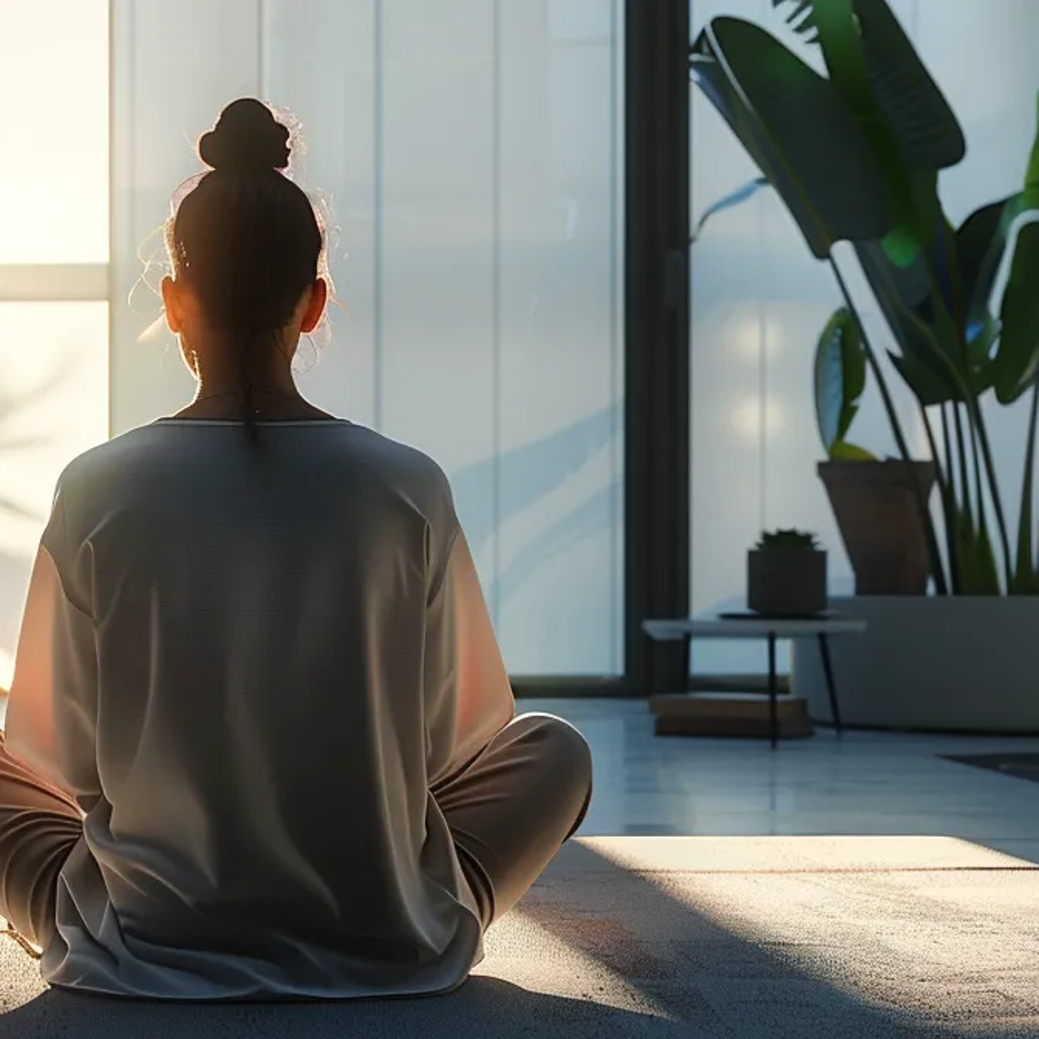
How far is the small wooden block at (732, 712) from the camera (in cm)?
422.3
